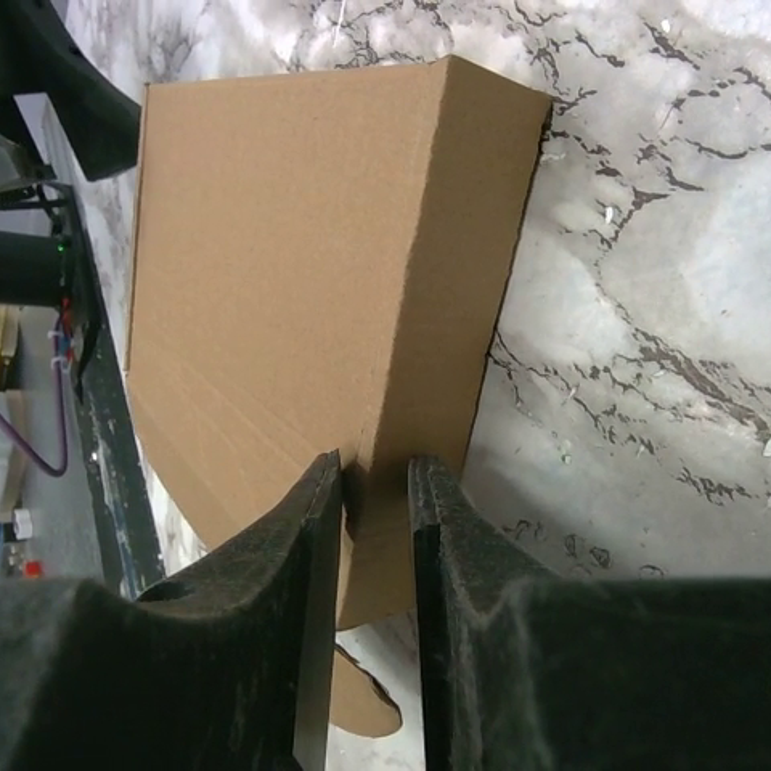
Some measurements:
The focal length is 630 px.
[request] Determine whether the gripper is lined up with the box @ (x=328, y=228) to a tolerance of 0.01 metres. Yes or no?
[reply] no
